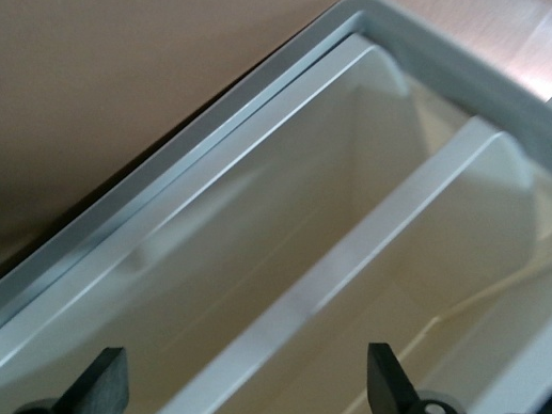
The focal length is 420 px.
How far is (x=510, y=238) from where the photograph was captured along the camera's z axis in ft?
0.73

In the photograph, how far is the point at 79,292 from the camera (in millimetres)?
165

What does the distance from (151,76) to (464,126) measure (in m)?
0.13

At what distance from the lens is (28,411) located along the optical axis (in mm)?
107

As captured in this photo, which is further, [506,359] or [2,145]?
[506,359]

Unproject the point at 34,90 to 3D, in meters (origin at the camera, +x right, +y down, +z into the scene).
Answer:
(-0.074, -0.036, 0.126)

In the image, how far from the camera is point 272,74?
0.18 meters

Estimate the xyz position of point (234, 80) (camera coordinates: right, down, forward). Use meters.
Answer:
(-0.019, -0.057, 0.186)

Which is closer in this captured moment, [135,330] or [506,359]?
[506,359]

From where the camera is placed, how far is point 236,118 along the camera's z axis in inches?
6.97

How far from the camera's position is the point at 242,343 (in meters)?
0.14

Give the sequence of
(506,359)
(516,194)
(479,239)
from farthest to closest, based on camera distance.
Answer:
(479,239) > (516,194) > (506,359)

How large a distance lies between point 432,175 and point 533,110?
0.158 feet

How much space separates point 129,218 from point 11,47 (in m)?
0.08

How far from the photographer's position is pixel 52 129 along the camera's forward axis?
0.459 ft

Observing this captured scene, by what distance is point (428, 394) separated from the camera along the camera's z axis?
0.19 metres

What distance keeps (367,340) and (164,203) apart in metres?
0.33
